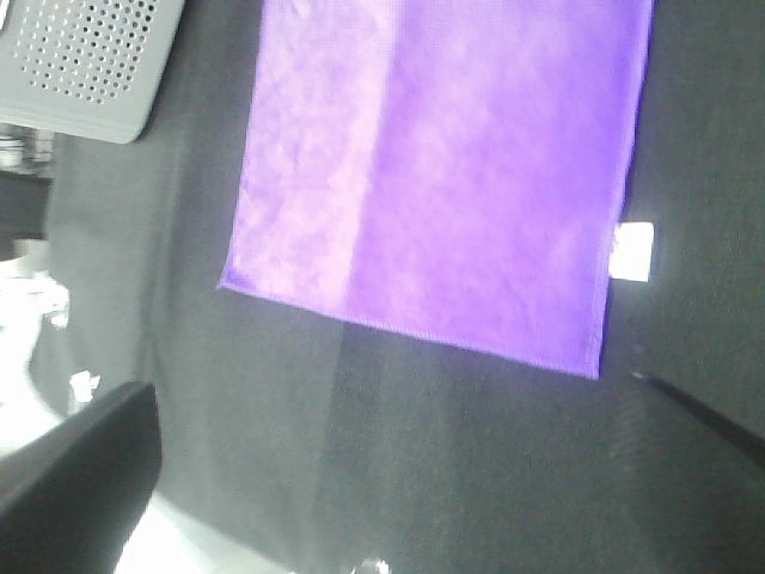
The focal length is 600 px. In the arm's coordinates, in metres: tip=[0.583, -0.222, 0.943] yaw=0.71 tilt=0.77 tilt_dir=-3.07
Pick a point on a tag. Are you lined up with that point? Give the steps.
Tag: pixel (634, 238)
Spot straight below the gripper: (631, 360)
Offset right in the image ≈ 0.002 m
Offset up in the image ≈ 0.055 m
Image right, in the arm's axes = (cos(yaw), sin(yaw)) = (cos(0.71), sin(0.71)) = (0.758, 0.652)
Image up, in the arm's axes = (-sin(yaw), cos(yaw)) = (-0.652, 0.758)
Move = offset right × image right + offset up × image up = 0.002 × (0.758, 0.652) + 0.055 × (-0.652, 0.758) = (-0.034, 0.043) m
Target = tip + move = (0.583, -0.222) + (-0.034, 0.043) = (0.549, -0.179) m
Distance to move = √((-0.034)² + 0.043²) = 0.055 m
Lined up (within 0.02 m)? 0.055 ≥ 0.02, so no
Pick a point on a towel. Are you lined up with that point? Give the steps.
Towel: pixel (439, 150)
Spot straight below the gripper: (631, 360)
Offset right in the image ≈ -0.101 m
Offset up in the image ≈ 0.112 m
Image right, in the arm's axes = (cos(yaw), sin(yaw)) = (cos(0.71), sin(0.71)) = (0.758, 0.652)
Image up, in the arm's axes = (-sin(yaw), cos(yaw)) = (-0.652, 0.758)
Move = offset right × image right + offset up × image up = -0.101 × (0.758, 0.652) + 0.112 × (-0.652, 0.758) = (-0.150, 0.019) m
Target = tip + move = (0.583, -0.222) + (-0.150, 0.019) = (0.433, -0.203) m
Distance to move = √((-0.150)² + 0.019²) = 0.151 m
Lined up (within 0.02 m)? 0.151 ≥ 0.02, so no
